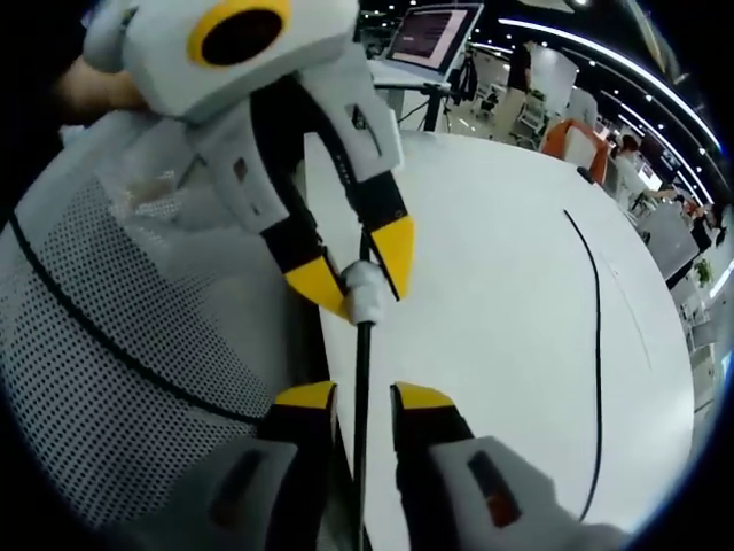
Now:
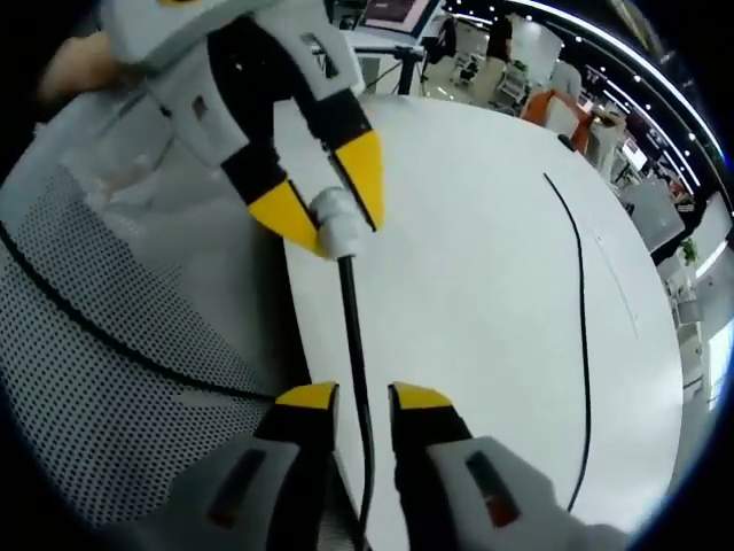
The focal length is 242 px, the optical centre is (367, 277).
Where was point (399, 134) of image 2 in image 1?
[426, 173]
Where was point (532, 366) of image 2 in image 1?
[546, 404]
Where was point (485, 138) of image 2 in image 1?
[507, 175]
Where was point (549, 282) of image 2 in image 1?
[566, 322]
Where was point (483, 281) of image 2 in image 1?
[503, 323]
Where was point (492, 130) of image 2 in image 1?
[514, 166]
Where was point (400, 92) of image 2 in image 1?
[426, 128]
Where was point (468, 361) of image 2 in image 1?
[485, 399]
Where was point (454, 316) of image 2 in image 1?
[474, 356]
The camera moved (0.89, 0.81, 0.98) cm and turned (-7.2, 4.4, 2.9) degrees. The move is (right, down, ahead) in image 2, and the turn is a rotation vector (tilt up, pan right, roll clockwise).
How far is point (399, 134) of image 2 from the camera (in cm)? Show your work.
In image 1: (426, 173)
Lens distortion: too large to triangulate
Depth by eye ≈ 36.8 cm
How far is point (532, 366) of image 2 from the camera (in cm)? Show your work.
In image 1: (546, 404)
Lens distortion: too large to triangulate
Depth by eye ≈ 19.8 cm
